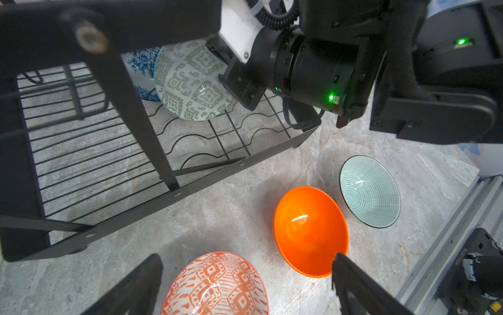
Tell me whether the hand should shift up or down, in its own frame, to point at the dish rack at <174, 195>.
Down.
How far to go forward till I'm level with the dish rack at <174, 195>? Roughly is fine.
5 in.
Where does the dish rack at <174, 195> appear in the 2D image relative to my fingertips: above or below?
Above.
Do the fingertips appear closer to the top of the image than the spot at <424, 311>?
Yes.
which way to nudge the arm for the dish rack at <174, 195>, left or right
Left.
